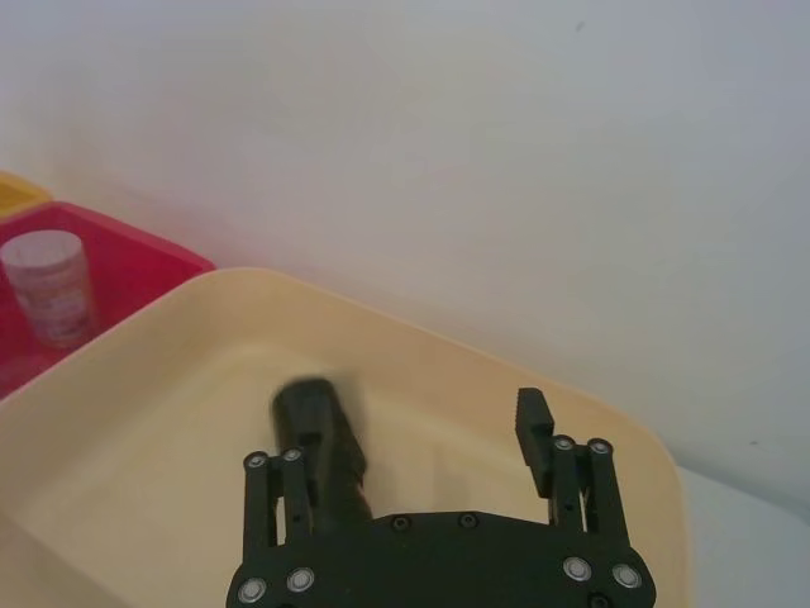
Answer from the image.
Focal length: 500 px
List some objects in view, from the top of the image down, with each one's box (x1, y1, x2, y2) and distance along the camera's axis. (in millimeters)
1. yellow plastic bin: [0, 171, 52, 220], 436 mm
2. red plastic bin: [0, 203, 215, 398], 417 mm
3. plastic jar: [0, 231, 95, 347], 343 mm
4. beige plastic bin: [0, 270, 691, 608], 312 mm

